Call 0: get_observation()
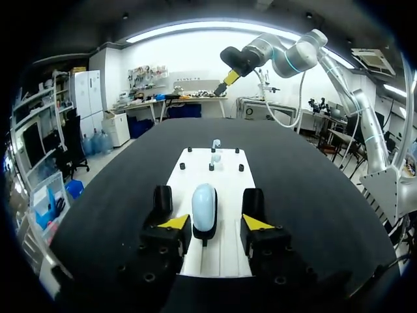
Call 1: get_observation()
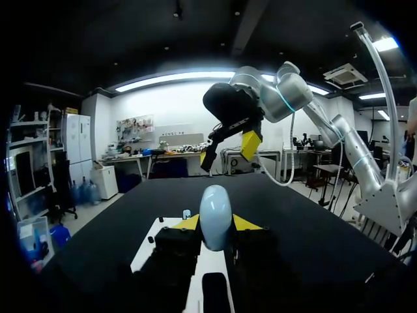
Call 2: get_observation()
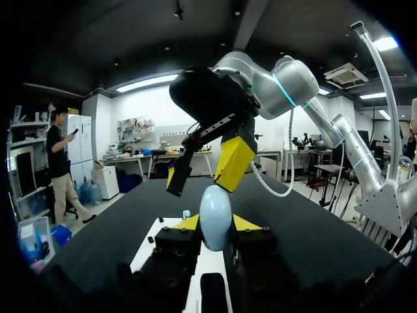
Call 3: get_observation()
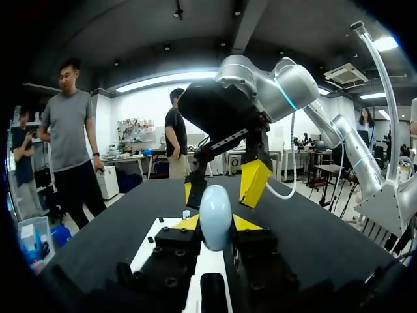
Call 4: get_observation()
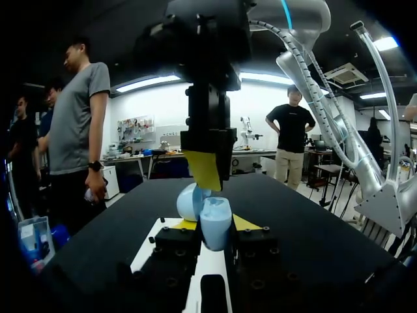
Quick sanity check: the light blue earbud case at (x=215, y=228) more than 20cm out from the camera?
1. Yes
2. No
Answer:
2
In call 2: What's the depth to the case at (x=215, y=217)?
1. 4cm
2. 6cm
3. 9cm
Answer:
3
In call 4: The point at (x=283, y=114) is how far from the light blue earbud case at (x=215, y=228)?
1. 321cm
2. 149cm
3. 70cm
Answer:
2
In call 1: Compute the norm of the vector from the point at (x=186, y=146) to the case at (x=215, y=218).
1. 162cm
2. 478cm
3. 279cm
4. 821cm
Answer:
3
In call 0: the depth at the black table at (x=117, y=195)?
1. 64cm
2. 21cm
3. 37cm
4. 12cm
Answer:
2
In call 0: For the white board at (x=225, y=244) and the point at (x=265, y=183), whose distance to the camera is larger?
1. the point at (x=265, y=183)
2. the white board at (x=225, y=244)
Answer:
1
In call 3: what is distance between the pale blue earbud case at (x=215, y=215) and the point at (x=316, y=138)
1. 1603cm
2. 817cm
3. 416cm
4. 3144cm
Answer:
3
